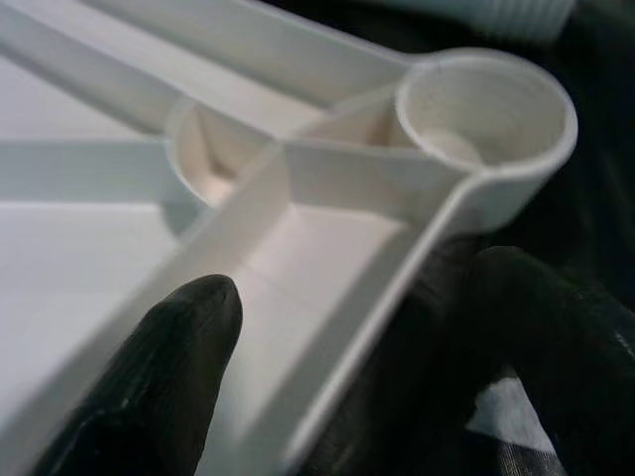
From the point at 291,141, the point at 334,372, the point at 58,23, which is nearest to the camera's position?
the point at 334,372

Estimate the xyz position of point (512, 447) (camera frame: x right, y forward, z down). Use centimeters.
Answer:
(4.5, 9.6, 4.9)

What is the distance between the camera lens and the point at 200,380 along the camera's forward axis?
75 millimetres

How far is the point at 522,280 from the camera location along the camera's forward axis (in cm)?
8.1

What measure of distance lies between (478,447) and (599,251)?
0.076 m

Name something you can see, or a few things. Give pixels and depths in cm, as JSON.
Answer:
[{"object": "round corner socket", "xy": [485, 110], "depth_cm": 14.1}]

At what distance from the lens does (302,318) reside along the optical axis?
121mm

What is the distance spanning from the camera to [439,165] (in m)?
0.111

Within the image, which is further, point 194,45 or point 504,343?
point 194,45

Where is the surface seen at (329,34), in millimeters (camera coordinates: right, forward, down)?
(2, 148, -76)

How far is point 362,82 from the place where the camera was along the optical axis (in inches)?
6.06

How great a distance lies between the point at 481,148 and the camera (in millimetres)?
147

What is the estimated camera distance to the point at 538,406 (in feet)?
0.242

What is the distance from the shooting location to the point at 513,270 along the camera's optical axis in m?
0.085

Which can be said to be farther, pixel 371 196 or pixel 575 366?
pixel 371 196

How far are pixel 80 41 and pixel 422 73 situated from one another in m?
0.138

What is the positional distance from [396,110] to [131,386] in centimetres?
10.7
